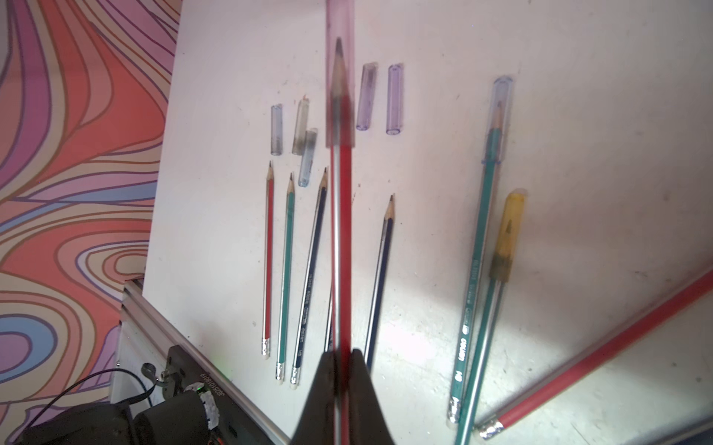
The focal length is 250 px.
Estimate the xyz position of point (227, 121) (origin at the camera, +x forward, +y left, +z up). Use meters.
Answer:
(0.313, 0.146, 0.118)

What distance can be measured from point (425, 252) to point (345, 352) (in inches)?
4.29

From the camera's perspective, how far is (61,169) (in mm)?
377

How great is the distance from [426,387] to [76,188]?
21.68 inches

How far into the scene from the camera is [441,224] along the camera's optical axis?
0.554ft

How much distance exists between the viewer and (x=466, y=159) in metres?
0.16

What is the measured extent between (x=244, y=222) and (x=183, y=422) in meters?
0.20

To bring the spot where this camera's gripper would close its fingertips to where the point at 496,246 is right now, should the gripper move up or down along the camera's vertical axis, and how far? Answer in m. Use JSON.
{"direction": "up", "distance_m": 0.037}

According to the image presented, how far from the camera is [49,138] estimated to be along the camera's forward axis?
1.189 ft

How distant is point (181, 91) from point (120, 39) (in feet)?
0.46

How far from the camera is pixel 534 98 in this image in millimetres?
145

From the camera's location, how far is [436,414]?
0.542ft

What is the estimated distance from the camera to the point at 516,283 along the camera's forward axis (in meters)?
0.14

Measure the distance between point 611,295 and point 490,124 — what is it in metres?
0.10

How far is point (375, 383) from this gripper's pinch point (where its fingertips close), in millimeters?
114

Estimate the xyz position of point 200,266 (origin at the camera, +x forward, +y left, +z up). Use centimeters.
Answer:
(32.9, 19.0, -5.5)

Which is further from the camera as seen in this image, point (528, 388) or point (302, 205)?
point (302, 205)

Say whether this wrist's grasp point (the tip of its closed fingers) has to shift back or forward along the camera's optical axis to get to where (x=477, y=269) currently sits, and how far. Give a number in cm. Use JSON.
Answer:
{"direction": "forward", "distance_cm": 5.8}

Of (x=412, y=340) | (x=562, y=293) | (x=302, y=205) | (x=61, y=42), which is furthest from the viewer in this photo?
(x=61, y=42)

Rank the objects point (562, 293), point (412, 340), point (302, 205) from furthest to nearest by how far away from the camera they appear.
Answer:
point (302, 205) → point (412, 340) → point (562, 293)

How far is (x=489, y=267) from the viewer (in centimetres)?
15.2

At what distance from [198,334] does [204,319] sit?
0.073 ft

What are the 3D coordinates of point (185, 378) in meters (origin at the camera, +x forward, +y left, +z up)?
(0.313, 0.199, -0.183)

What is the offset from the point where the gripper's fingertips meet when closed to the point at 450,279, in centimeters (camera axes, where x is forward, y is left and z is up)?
(6.9, -6.9, 1.5)

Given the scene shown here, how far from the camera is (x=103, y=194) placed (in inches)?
16.50

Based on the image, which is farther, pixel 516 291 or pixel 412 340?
pixel 412 340

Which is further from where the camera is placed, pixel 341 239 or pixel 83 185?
pixel 83 185
